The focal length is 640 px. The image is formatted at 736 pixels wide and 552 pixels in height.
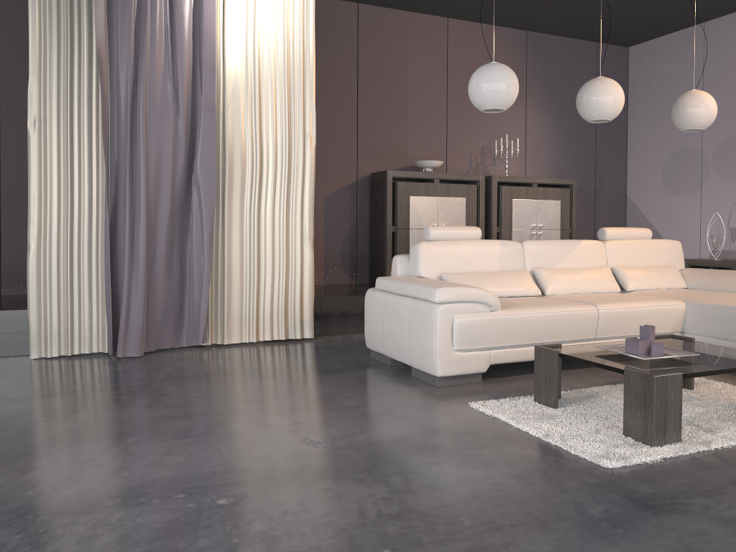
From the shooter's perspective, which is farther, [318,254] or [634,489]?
[318,254]

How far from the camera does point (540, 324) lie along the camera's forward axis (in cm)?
355

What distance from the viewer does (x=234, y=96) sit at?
4.48m

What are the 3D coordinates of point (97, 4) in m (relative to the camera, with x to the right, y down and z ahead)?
(-1.68, -1.49, 3.95)

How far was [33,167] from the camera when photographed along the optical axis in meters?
4.00

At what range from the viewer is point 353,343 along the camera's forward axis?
182 inches

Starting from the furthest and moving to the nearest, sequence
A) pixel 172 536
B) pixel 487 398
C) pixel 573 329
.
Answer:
1. pixel 573 329
2. pixel 487 398
3. pixel 172 536

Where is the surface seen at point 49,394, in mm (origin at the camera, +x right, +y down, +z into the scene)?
(-1585, 746, 3172)

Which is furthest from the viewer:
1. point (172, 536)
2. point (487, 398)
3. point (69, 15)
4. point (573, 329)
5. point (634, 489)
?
point (69, 15)

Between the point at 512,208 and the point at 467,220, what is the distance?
21.3 inches

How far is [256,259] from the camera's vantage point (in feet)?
15.0

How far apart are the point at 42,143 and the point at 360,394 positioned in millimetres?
2594

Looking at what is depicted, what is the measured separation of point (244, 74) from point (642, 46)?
5.04m

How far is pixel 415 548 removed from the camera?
166cm

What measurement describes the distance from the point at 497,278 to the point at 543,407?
1253 mm

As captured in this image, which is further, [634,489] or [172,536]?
[634,489]

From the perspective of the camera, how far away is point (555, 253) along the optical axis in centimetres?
444

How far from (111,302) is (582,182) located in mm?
5334

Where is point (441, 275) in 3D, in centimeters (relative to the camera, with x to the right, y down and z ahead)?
(46, 20, 402)

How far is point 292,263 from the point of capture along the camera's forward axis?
4695mm

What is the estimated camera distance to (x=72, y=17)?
405 cm

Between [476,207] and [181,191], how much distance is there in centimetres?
308

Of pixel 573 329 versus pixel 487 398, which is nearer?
pixel 487 398
